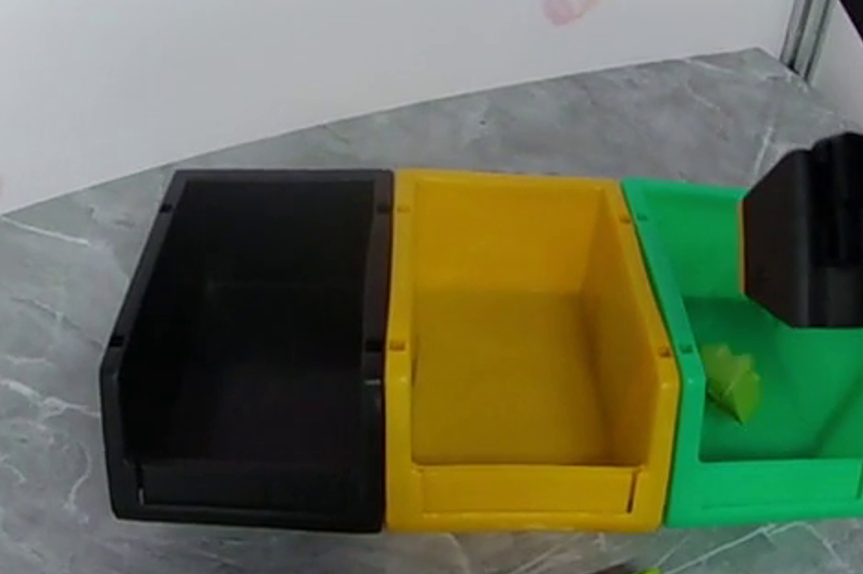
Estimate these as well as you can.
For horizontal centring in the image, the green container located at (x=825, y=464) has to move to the left.
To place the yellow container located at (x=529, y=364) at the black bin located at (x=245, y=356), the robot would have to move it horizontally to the left in the image.
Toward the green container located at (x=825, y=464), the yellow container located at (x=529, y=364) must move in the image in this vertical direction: down.
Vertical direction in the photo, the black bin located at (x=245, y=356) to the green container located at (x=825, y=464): down.
